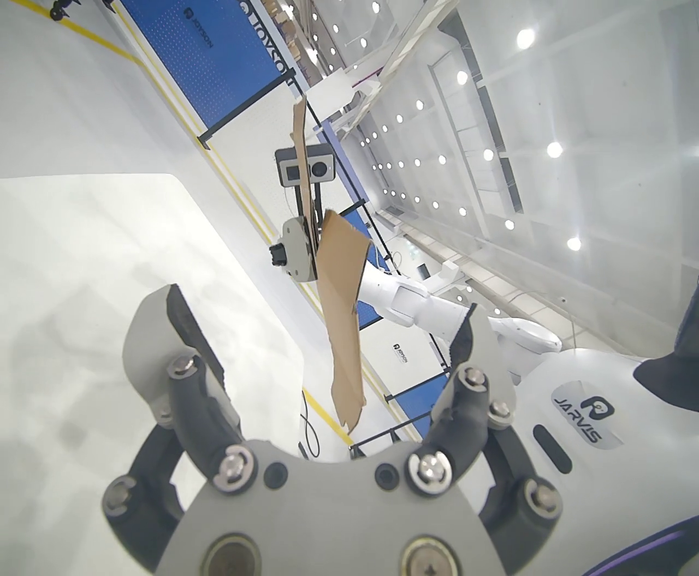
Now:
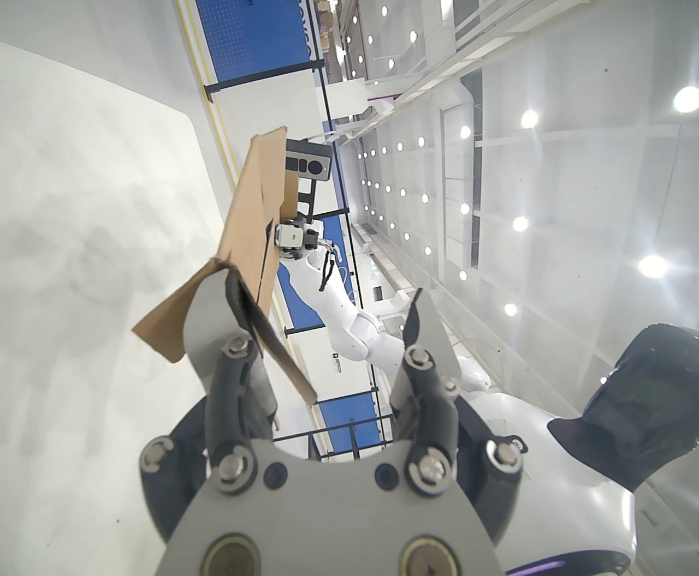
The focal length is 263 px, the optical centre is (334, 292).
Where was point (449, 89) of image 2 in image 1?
[430, 42]
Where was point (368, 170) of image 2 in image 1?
[376, 154]
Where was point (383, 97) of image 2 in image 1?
[366, 78]
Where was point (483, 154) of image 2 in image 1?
[489, 92]
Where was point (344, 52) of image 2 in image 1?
[315, 51]
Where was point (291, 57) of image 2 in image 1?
[265, 77]
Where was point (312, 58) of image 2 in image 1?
[283, 70]
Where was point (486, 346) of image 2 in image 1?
[559, 291]
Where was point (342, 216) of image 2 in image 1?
[359, 208]
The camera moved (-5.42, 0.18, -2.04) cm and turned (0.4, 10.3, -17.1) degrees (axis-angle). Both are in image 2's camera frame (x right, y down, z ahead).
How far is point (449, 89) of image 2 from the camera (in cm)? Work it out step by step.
Match in image 1: (430, 42)
Lens distortion: too large to triangulate
Depth by eye ≈ 419.4 cm
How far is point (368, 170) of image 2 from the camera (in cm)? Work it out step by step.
Match in image 1: (376, 154)
Lens distortion: small
With the camera's turn undone = (376, 154) rotated by (-0.4, -10.3, 17.1) degrees = (366, 171)
Shift in x = 366 − 368 = -2 px, too small to triangulate
Depth by eye ≈ 687.7 cm
